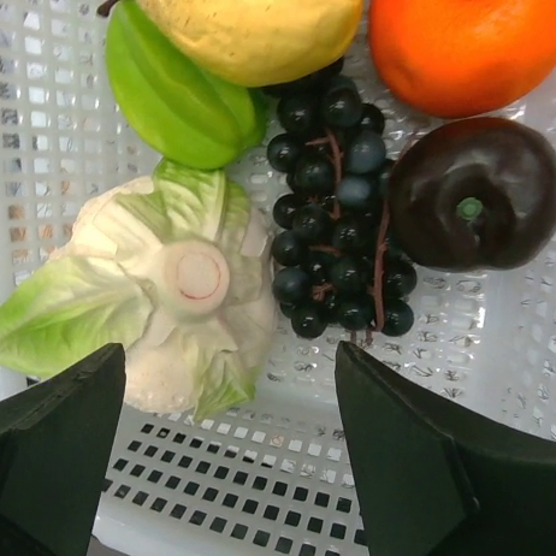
Question: Looking from the camera, on which side of the cabbage would you fail to find the plum, left or right?
Answer: Left

Question: From the camera's view, which way should the cabbage be slid if it is meant to get closer to the grapes located at 336,229 sideways: right or left?
Answer: Right

Question: To line the plum up vertically with the grapes located at 336,229 in the picture, must the plum slide to the left?
Answer: Yes

